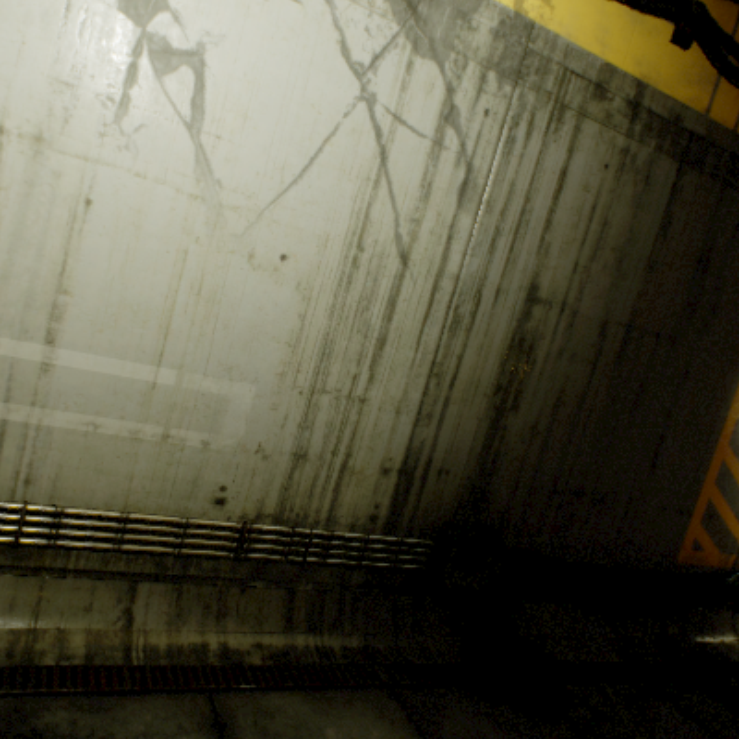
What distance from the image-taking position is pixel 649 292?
6.11 m

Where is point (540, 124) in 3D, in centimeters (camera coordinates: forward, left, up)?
(508, -140, 205)

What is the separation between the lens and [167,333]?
13.2 ft

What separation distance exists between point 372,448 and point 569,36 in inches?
148

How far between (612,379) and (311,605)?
141 inches

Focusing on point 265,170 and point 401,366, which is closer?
point 265,170

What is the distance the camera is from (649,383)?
21.0 ft

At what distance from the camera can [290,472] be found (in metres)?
4.74

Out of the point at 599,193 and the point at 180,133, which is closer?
the point at 180,133

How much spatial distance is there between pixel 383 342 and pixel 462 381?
0.89 m

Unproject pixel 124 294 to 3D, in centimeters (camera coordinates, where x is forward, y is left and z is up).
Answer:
(383, 167, 51)

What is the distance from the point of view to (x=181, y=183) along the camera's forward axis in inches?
151

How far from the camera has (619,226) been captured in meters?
5.74

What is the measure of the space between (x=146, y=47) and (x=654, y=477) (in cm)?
633

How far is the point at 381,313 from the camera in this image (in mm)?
4790

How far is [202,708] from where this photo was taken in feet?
12.9

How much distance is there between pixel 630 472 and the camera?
21.6 feet

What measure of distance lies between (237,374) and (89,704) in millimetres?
2330

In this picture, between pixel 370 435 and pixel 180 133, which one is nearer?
pixel 180 133

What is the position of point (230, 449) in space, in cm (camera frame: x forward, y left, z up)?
(445, 108, -61)

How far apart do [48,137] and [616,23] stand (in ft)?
15.3

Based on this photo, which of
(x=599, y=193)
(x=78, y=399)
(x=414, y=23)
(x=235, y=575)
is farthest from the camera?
(x=599, y=193)

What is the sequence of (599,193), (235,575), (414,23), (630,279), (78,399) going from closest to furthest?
(78,399) < (414,23) < (235,575) < (599,193) < (630,279)
